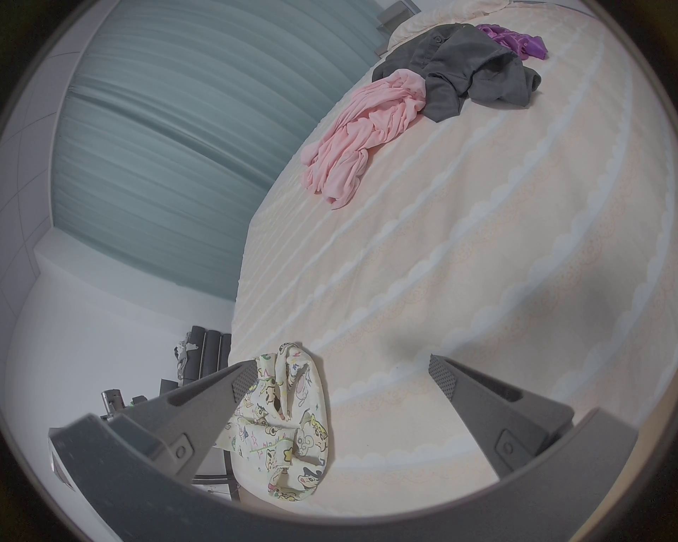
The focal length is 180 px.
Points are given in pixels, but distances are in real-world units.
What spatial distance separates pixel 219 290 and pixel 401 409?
8.071 ft

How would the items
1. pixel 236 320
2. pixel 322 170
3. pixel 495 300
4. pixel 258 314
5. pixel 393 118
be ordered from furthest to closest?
pixel 236 320, pixel 258 314, pixel 322 170, pixel 393 118, pixel 495 300

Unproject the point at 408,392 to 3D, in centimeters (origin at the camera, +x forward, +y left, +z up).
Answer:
(13.7, -6.2, -10.6)

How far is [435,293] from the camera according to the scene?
6.11 inches

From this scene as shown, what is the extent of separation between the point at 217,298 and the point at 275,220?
1983mm

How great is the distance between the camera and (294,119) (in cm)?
109.5

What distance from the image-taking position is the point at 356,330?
0.208m

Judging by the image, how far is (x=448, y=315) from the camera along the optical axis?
139mm

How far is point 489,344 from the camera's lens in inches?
4.19

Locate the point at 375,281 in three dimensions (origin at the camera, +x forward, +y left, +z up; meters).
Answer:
(0.214, -0.043, -0.012)

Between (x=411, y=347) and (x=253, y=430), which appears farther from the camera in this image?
(x=253, y=430)

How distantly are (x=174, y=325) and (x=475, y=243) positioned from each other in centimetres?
245.4

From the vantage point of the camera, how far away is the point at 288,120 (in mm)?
1089

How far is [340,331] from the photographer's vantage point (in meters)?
0.226

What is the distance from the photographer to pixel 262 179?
136.4 cm

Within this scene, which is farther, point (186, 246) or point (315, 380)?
point (186, 246)

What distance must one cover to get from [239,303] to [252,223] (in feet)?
2.308

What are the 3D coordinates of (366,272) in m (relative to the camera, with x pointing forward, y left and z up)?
(0.230, -0.035, -0.002)

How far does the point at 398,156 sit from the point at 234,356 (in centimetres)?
71.4

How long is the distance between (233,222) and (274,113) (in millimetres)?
1020

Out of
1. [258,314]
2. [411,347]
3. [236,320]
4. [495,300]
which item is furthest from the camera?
[236,320]

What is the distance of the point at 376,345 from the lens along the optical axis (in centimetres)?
18.1

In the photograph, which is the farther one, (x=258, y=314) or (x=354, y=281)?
(x=258, y=314)
